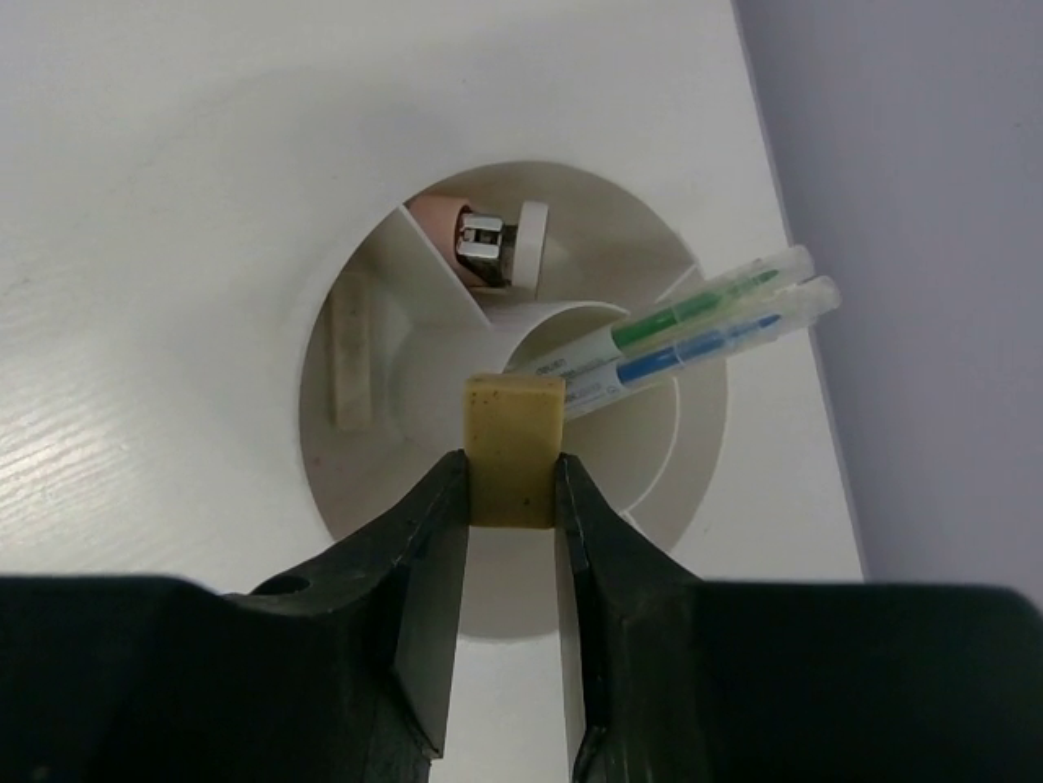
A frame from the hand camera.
Distance from camera: which is greater, the tan eraser at (514, 442) or the pale stick at (346, 349)?
The pale stick.
How wide is the pale stick at (346, 349), so I know how far to open the claw (millimetres)?
Roughly 15 mm.
Figure out the length of the pale stick at (346, 349). Measure in millimetres.
Roughly 59 mm.
Depth-wise, the round white divided bowl at (644, 245) or the blue thin pen at (665, 358): which comes first?
The blue thin pen.
In three-dimensional space, how far apart are the blue thin pen at (665, 358) and the tan eraser at (514, 442) (millimetres)?
Roughly 54 mm.
